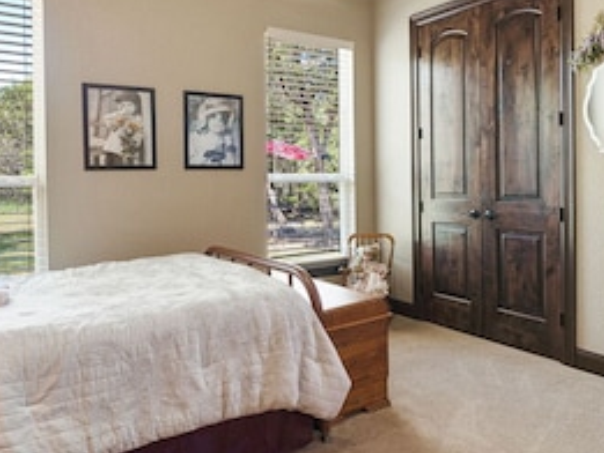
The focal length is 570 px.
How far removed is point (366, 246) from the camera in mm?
4752

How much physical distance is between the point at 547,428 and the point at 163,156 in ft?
9.03

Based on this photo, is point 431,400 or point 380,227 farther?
point 380,227

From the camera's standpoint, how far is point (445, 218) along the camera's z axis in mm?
4251

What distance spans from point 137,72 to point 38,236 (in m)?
1.18

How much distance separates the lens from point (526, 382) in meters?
3.22

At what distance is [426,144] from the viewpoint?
434 cm

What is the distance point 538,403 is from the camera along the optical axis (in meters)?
2.94

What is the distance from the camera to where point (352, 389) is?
2.85 meters

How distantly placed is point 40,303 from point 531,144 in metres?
2.92

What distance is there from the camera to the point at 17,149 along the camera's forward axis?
338 centimetres

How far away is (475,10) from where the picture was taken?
3820mm

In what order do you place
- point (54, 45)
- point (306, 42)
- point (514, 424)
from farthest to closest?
point (306, 42) → point (54, 45) → point (514, 424)

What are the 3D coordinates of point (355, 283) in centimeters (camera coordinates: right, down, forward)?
(45, 43, 455)

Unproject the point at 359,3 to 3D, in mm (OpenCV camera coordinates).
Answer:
(525, -1950, 4697)

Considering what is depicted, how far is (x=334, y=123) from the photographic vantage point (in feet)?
15.6

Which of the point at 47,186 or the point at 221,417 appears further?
the point at 47,186

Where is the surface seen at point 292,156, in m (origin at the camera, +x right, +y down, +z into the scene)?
(-0.05, -0.59, 4.51)

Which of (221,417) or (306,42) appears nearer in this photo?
(221,417)

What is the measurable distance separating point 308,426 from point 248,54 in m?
2.65

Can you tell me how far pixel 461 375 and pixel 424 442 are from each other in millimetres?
870

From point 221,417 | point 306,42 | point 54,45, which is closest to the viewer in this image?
point 221,417

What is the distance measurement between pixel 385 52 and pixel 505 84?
51.7 inches
